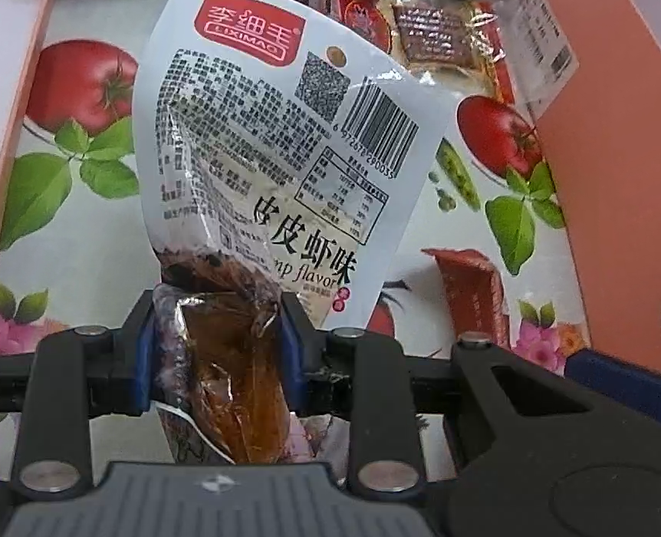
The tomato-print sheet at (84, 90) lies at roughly 26.3 cm from the camera.
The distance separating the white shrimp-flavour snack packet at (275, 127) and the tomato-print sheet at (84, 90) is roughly 15.6 cm.
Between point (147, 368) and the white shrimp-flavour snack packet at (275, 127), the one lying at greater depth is the white shrimp-flavour snack packet at (275, 127).
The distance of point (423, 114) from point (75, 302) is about 15.5 cm.
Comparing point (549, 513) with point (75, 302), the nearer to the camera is point (549, 513).
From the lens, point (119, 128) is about 26.2 cm away.
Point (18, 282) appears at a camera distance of 21.1 cm.
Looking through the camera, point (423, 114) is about 20.0 cm away.
